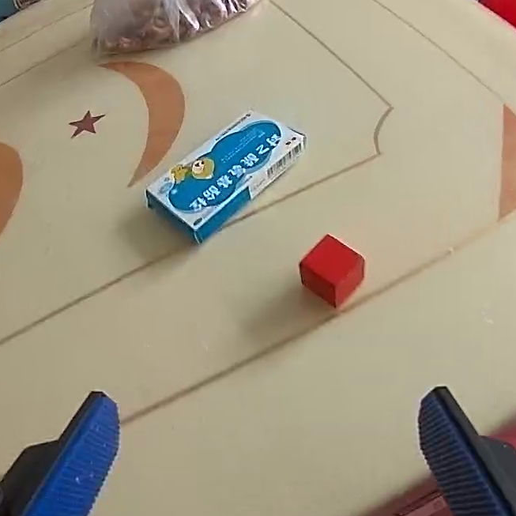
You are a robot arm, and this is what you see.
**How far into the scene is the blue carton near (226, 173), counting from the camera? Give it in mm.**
348 millimeters from the camera.

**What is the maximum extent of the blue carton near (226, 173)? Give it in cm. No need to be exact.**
About 11 centimeters, I think.

